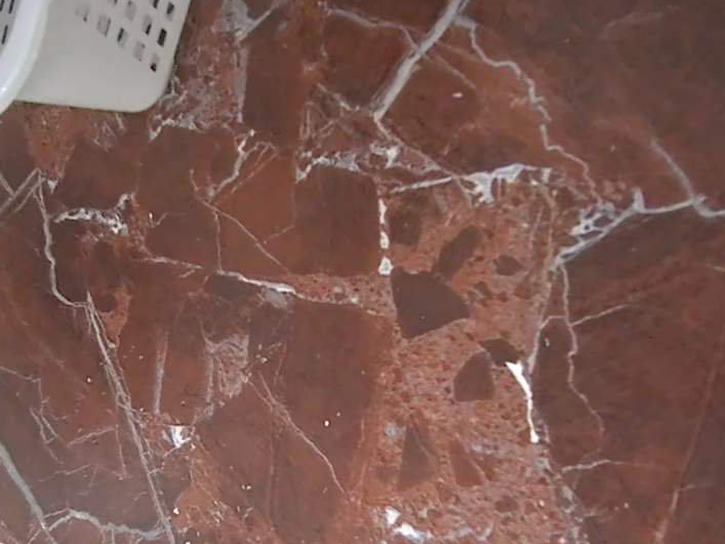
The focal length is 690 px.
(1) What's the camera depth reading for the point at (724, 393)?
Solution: 22 cm
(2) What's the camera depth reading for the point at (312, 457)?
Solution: 28 cm
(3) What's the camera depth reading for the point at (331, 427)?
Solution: 28 cm
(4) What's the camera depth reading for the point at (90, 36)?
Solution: 26 cm
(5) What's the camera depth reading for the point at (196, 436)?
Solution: 30 cm
